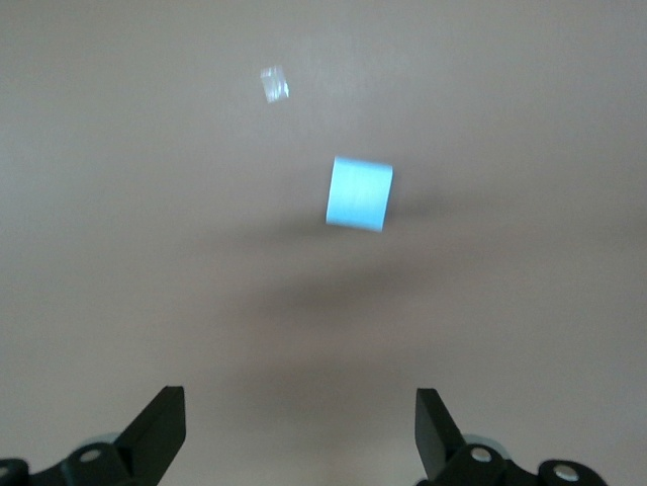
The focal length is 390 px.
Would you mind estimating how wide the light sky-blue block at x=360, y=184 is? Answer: 0.063 m
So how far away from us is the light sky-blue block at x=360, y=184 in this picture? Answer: 0.415 m
